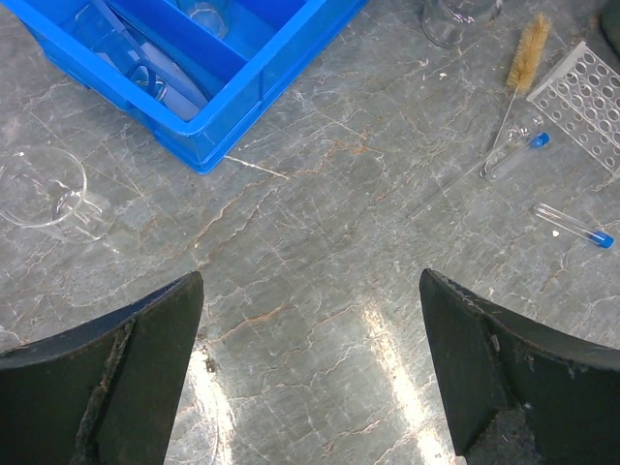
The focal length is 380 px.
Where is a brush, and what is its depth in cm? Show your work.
Pixel: (535, 34)
Endpoints: (508, 78), (531, 86)
Apparent size = √((531 − 508)² + (86 − 78)²) = 24 px
Real size ≈ 2.6 cm
Depth = focal length × real size / apparent size = 380 × 2.6 / 24 = 41.2 cm
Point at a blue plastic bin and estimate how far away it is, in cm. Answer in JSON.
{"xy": [276, 36], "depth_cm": 28.9}
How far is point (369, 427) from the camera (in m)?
0.311
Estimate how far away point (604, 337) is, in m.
0.363
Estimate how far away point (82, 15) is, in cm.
33.8
